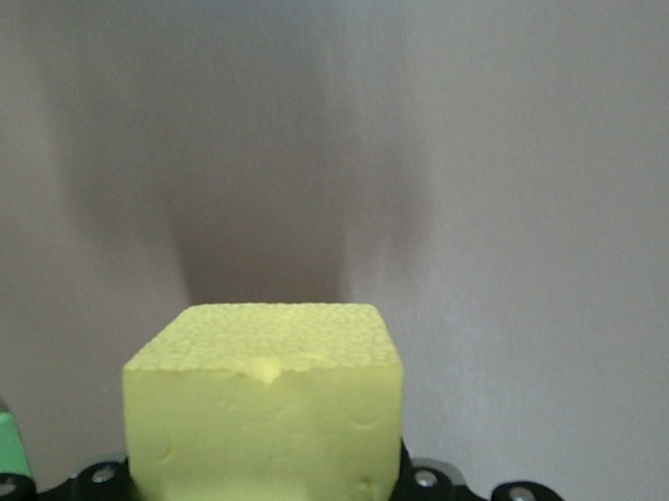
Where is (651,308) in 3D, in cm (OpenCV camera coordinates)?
(12.6, 2.3, 21.0)

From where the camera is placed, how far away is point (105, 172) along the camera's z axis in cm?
20.9

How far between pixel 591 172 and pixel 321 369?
0.151 m

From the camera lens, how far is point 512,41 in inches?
7.67

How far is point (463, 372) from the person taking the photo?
8.58 inches

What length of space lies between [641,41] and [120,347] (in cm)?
24.0

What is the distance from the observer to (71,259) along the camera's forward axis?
21.6 cm

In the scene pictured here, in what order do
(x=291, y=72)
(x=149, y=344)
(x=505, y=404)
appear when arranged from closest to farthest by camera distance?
(x=149, y=344) → (x=291, y=72) → (x=505, y=404)

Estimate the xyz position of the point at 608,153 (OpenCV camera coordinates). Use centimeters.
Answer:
(10.4, -3.7, 20.0)

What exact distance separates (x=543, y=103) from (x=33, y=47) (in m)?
0.202

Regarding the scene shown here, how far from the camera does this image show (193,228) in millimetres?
212

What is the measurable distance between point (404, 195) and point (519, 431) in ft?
0.366

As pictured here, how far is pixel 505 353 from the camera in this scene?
21.6 cm

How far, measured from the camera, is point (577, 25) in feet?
0.633

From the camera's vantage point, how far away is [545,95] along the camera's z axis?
19.8 cm

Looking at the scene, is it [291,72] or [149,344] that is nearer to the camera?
[149,344]

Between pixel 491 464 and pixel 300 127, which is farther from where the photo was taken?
pixel 491 464
